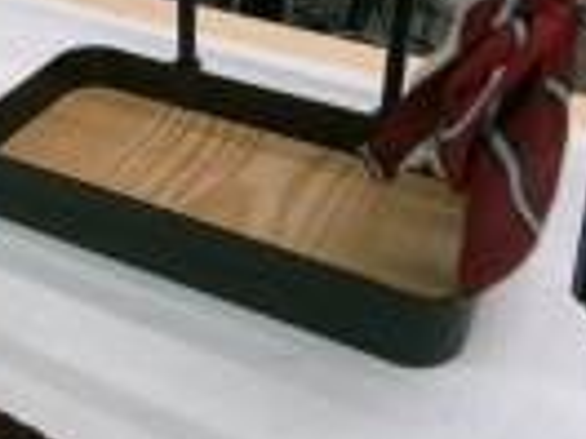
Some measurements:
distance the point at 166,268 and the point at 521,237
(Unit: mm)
Roughly 119 mm.

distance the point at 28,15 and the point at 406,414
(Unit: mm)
Roughly 316 mm.

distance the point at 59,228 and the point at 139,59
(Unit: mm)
Roughly 101 mm.

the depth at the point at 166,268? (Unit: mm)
Roughly 345 mm.

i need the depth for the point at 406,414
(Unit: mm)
Roughly 312 mm.

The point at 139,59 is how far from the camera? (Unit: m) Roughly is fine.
Roughly 0.42 m.

